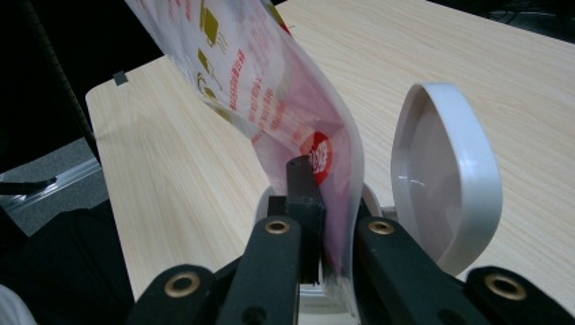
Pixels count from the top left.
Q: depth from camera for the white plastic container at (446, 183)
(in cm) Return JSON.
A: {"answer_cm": 11.5}
